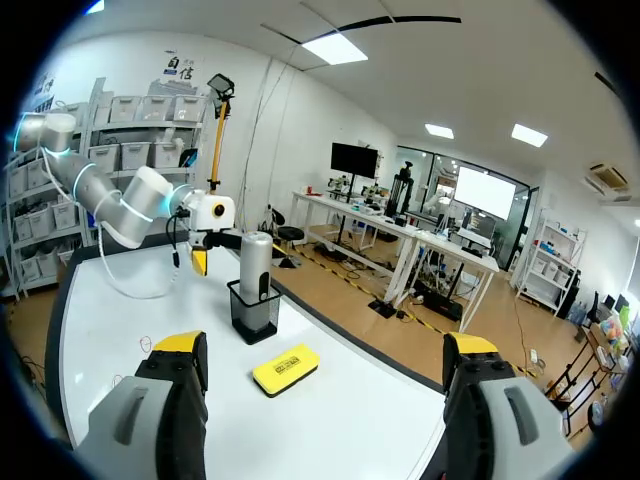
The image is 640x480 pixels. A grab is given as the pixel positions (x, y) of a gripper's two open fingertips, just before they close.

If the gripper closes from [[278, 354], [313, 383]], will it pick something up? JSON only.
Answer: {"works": true}

